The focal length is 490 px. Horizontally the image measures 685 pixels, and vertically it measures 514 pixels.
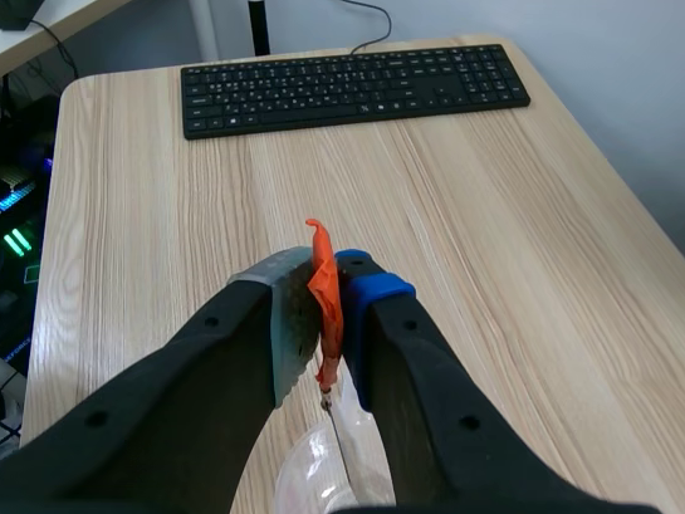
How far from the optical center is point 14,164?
2.817ft

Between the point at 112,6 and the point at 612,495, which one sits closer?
the point at 612,495

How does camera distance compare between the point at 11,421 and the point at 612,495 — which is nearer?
the point at 612,495

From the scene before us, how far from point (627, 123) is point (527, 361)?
497 mm

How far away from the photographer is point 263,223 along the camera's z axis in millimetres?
494

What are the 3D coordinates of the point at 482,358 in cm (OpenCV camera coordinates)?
(11.8, 8.6, 40.9)

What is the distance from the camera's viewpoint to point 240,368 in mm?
92

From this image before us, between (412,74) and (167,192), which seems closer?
(167,192)

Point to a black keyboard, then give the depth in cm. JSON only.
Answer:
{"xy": [355, 81], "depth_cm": 61.2}

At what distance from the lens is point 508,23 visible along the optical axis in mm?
695

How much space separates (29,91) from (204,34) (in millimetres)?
497

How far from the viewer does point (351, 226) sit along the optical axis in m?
0.492

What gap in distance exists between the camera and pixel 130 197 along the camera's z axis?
0.511m

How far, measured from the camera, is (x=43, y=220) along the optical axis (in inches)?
33.72

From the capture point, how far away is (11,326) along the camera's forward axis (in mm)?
963

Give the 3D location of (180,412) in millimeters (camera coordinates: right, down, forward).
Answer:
(-24, 23, 74)

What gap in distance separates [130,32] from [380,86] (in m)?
0.658

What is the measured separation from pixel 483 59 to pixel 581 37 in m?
0.148
